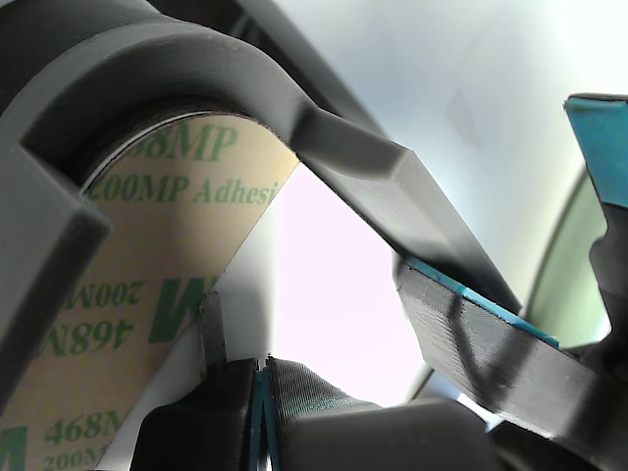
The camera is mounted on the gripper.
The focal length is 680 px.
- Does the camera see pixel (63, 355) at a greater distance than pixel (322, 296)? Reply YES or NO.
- NO.
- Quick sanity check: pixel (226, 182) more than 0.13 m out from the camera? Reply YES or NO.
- NO.
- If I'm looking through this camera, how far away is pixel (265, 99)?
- 0.106 m.
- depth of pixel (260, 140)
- 0.101 m.
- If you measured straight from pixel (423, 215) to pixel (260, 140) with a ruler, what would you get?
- 0.033 m.
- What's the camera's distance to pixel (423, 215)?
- 0.117 m.
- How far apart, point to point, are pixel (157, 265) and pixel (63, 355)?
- 0.020 m.
